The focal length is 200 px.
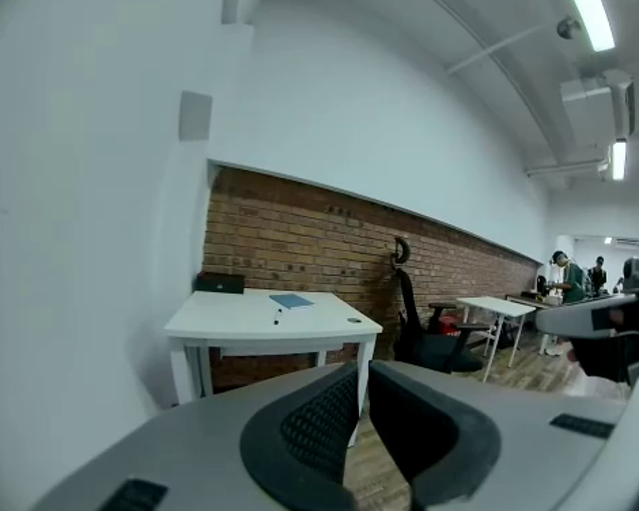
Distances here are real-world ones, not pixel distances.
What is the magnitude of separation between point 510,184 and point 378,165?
2261mm

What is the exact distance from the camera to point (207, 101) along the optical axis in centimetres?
75.7

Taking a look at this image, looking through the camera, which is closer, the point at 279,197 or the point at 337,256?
the point at 279,197

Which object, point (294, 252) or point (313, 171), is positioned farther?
point (294, 252)

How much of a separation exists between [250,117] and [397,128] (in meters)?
1.001

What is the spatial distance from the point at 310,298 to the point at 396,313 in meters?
0.835

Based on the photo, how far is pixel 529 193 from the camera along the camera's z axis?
2.223 meters

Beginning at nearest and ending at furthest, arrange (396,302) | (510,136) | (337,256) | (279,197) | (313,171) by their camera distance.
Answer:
(313,171)
(279,197)
(337,256)
(396,302)
(510,136)

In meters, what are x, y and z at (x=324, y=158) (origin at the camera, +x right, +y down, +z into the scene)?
(0.015, -0.571, 1.156)

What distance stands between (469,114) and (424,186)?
1247 millimetres

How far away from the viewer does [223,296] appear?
0.983m

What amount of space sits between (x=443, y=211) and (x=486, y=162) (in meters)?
1.049

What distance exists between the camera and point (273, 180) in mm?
1222

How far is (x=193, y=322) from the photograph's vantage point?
25.74 inches

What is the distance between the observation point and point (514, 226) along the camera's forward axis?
6.715 feet

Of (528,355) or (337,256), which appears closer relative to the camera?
(337,256)

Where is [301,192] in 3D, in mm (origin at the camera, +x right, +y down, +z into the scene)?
(-121, -396, 1280)

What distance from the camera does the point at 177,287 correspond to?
0.922m

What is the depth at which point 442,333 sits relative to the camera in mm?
1572

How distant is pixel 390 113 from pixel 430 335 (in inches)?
68.32

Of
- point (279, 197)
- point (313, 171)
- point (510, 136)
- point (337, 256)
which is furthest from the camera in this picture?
point (510, 136)

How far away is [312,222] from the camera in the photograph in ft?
4.327

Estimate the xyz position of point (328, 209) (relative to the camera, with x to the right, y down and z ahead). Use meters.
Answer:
(0.054, -0.301, 1.347)
